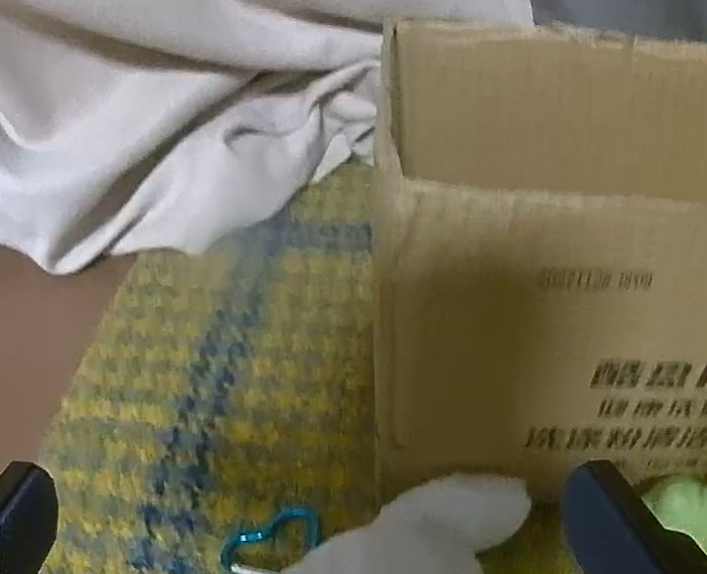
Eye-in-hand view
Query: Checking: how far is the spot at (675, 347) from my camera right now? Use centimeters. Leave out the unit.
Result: 17.1
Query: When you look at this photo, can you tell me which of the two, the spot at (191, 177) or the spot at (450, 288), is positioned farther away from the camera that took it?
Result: spot at (191, 177)
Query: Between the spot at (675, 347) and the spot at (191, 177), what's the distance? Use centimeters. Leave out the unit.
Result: 30.4
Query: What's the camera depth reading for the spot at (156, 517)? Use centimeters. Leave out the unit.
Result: 24.3
